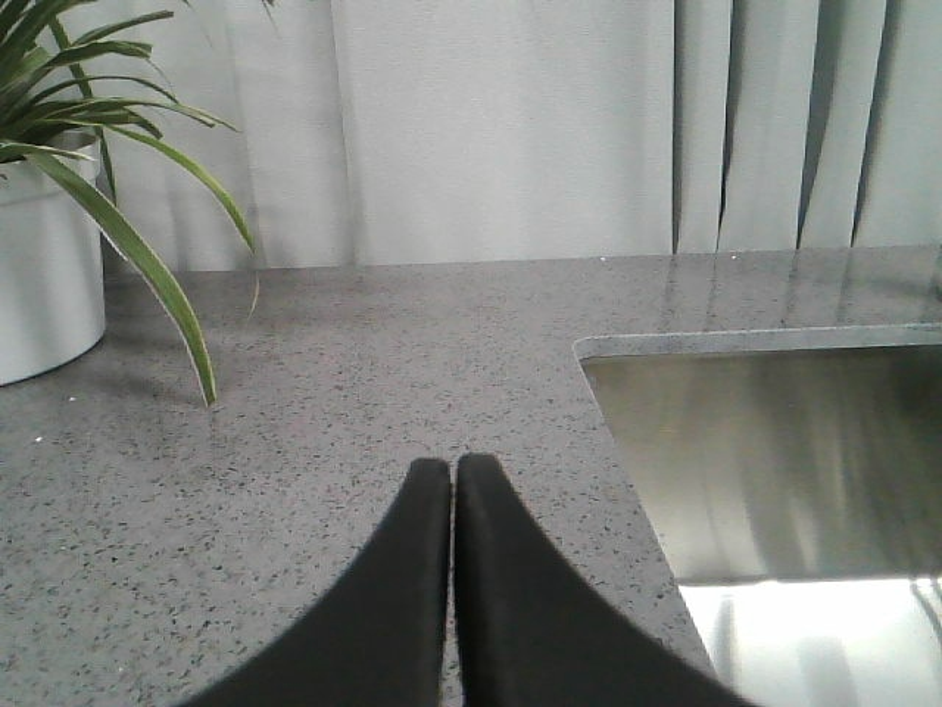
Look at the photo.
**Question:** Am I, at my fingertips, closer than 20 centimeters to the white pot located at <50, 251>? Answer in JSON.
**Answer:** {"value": false}

